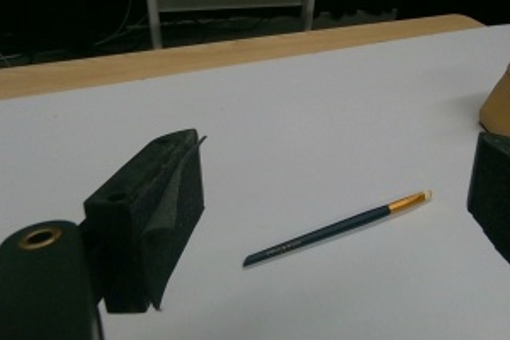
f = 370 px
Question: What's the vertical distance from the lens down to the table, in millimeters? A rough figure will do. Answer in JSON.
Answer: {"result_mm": 205}

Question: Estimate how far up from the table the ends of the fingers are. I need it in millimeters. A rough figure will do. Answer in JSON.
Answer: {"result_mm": 129}

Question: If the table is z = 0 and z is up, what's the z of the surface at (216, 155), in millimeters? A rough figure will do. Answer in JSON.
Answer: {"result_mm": 0}

